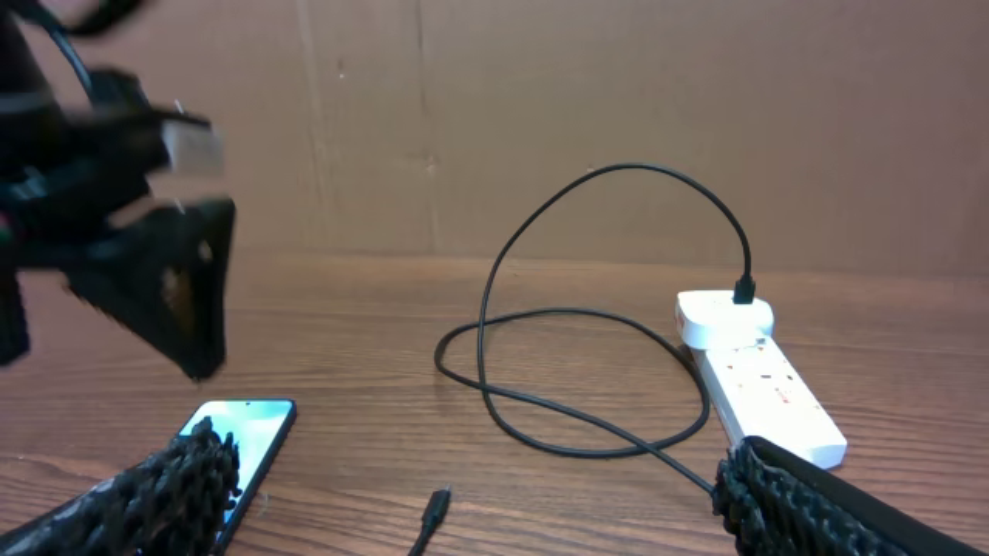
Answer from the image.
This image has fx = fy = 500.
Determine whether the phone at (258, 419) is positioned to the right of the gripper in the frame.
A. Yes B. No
B. No
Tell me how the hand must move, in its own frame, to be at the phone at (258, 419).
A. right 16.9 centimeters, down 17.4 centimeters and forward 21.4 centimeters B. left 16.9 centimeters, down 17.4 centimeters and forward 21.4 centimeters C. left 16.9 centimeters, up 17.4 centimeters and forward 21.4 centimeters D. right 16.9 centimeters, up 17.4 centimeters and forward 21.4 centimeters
B. left 16.9 centimeters, down 17.4 centimeters and forward 21.4 centimeters
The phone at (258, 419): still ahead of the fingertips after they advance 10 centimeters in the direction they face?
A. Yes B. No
A. Yes
